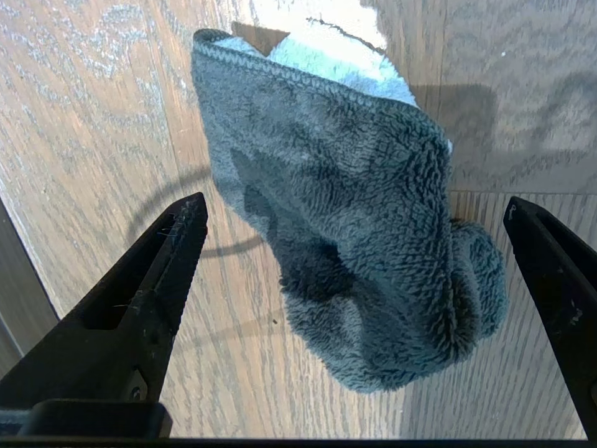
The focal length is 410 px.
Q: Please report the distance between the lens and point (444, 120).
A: The camera is 16.9cm from point (444, 120).
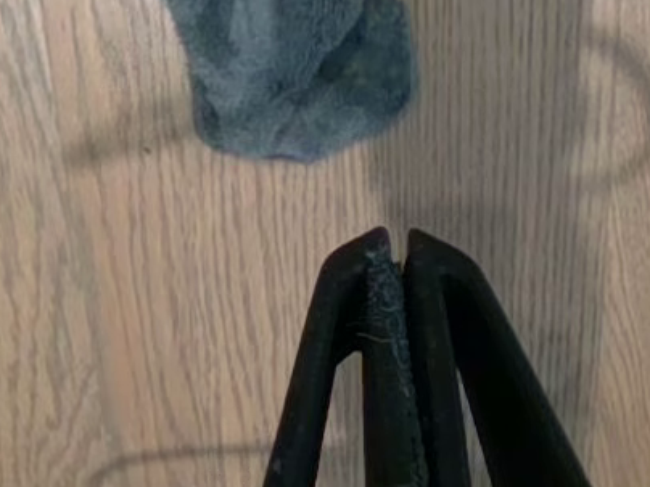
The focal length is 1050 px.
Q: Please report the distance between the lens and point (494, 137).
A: The camera is 48.9cm from point (494, 137).
